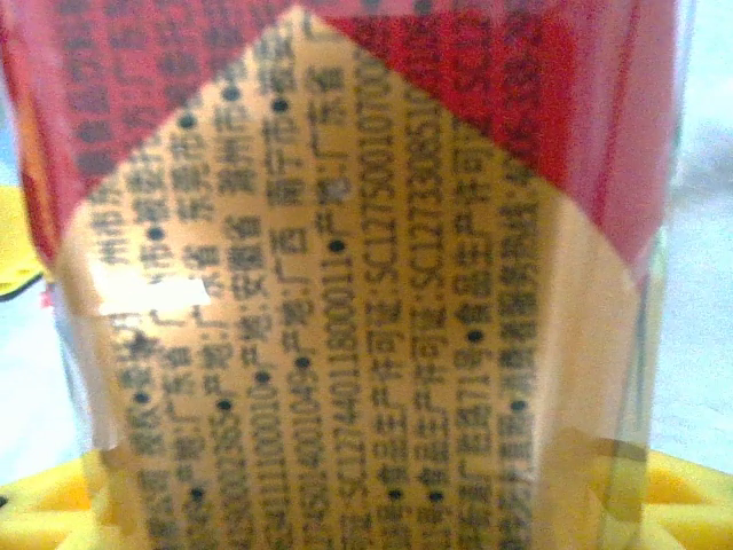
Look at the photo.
Prompt: Can you tell if the surface at (290, 241) is closer to the camera than the surface at (42, 425)?
Response: Yes

Prompt: Can you tell if the surface at (700, 152) is closer to the camera than the surface at (263, 244)?
Response: No

Prompt: Can you tell if the surface at (424, 504) is closer to the camera than the surface at (651, 442)?
Response: Yes

Prompt: Based on this photo, what's the distance between the surface at (700, 152) and the surface at (263, 244)? Give it in millimeters. No need to be exact.
Response: About 280mm.

Prompt: Work out how far the surface at (111, 254) is from the camera's viewpoint. Give it in millimeters. No need to be exact.
Response: I'd say 47mm.

Prompt: In the actual world, the surface at (651, 442) is how far from the surface at (290, 241)? Give it in millimeters. No need to be exact.
Response: About 224mm, straight-line.

Prompt: What distance separates the surface at (42, 425) from the surface at (424, 504)? Give it in millimeters. No need to be exact.
Response: Around 517mm.

